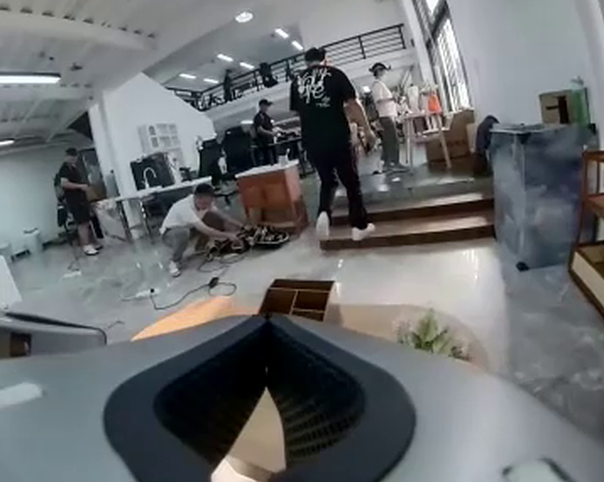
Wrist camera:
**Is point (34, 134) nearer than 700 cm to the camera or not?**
yes

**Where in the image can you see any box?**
(300, 300)

